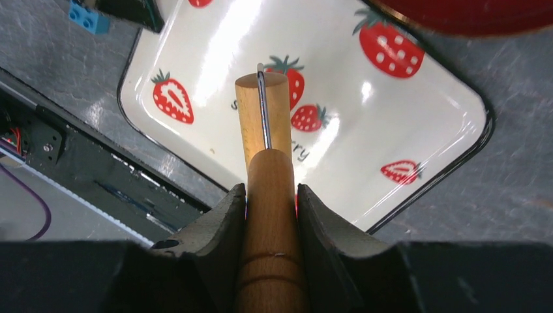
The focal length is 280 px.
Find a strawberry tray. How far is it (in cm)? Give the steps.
Position in the image: (390, 120)
Opposite edges: (136, 46), (477, 151)
Size in pixels = sqrt((477 - 136)^2 + (151 - 46)^2) = 357 px
True size: about 38.6 cm
Distance = focal length * true size / size in pixels = 280 * 38.6 / 357 = 30.3 cm
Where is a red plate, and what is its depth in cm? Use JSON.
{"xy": [469, 17], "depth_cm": 24.2}
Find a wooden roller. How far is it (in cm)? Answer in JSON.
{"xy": [271, 283], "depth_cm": 9.1}
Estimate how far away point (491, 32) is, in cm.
23.7
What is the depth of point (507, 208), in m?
0.320
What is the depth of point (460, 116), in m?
0.282
